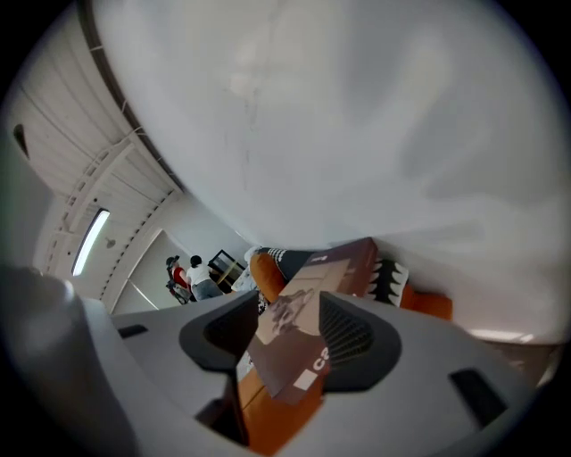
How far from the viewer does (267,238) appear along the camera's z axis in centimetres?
75.3

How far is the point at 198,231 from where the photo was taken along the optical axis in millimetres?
2547

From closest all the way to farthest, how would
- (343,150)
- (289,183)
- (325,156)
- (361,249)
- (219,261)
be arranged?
1. (343,150)
2. (325,156)
3. (361,249)
4. (289,183)
5. (219,261)

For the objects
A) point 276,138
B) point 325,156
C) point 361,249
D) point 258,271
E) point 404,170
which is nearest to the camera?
point 404,170

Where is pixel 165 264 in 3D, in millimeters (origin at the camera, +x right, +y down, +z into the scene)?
(-2685, 828, 2325)

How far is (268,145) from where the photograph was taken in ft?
0.580

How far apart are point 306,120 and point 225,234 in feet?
9.459

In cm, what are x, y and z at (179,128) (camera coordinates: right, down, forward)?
(-35.0, -32.2, 31.1)

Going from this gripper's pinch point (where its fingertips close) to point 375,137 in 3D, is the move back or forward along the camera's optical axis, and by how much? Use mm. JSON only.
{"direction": "back", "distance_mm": 19}

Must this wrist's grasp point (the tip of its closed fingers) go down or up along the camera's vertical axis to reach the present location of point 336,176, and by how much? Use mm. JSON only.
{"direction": "up", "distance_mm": 113}

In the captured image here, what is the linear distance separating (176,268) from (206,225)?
1171mm

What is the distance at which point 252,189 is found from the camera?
34.0 centimetres

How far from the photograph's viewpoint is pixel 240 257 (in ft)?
8.950

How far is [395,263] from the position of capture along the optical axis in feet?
0.572

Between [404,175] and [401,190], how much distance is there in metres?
0.018

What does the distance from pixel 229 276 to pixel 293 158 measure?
2320 millimetres

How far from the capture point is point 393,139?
3.07 inches

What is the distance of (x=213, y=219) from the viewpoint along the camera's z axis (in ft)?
8.611

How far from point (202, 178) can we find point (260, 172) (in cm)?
55.9

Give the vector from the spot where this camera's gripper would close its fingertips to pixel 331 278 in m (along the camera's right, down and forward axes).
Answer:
(0.075, 0.025, 0.087)

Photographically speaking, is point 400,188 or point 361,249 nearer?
point 400,188

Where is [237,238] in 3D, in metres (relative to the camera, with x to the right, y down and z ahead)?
(-1.032, 0.242, 2.723)

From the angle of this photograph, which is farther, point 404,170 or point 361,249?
point 361,249

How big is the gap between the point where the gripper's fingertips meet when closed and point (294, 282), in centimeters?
18.2

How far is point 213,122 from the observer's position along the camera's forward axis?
0.200 m

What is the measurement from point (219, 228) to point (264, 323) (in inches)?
110.39
